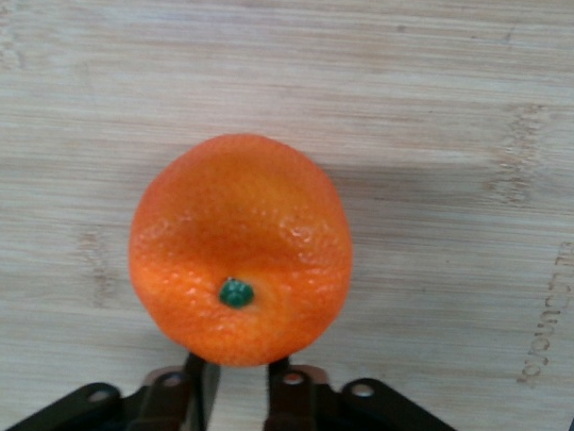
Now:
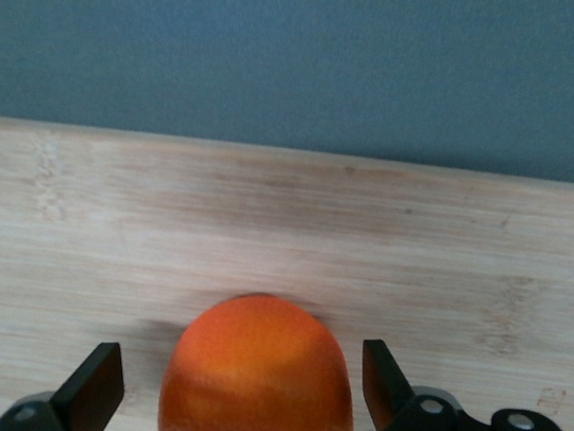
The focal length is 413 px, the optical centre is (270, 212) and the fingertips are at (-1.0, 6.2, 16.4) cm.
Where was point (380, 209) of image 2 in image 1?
[369, 27]
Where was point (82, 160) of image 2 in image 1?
out of view
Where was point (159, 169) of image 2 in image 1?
out of view
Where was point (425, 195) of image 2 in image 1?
[419, 7]
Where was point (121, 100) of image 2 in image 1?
out of view
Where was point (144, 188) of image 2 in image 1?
[109, 21]
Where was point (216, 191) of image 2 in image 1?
[188, 18]
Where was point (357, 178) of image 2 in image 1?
out of view
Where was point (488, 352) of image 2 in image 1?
[498, 202]
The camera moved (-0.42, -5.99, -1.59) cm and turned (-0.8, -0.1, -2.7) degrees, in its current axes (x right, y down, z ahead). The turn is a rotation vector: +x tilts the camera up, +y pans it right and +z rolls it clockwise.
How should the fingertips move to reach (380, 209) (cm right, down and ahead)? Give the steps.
In image 1: (369, 27)
Lens distortion: small
Corrected for the turn = (369, 27) rotated by (0.8, 0.1, 2.7) degrees = (379, 25)
Shift in y = 25 − 209 = -184 px
Pixels from centre = 25 − 212 = -187 px
Depth = (focal length × move down − pixels from centre × move ahead) / shift = (413 × (-5.99) − (-187) × (-1.59)) / (-184) = (-2473.87 − 297.33) / (-184) = -2771.2 / (-184) = 15.1 cm
Right of the camera = (x − centre x) × depth / focal length = (380 − 270) × 15.1 / 413 = 4.0 cm
Down from the camera = (y − centre y) × depth / focal length = (209 − 212) × 15.1 / 413 = -0.1 cm
From the fingertips = (right, down, depth) − fingertips = (4.0, -0.1, 15.1) − (-1.0, 6.2, 16.4) = (5.0, -6.3, -1.3) cm
Between the fingers? no
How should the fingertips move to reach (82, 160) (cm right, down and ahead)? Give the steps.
In image 1: out of view, so can't triangulate
Estimated depth ≈ 15.1 cm
Right of the camera = (x − centre x) × depth / focal length = (82 − 270) × 15.1 / 413 = -6.9 cm
Down from the camera = (y − centre y) × depth / focal length = (160 − 212) × 15.1 / 413 = -1.9 cm
From the fingertips = (right, down, depth) − fingertips = (-6.9, -1.9, 15.1) − (-1.0, 6.2, 16.4) = (-5.9, -8.1, -1.3) cm
Between the fingers? no
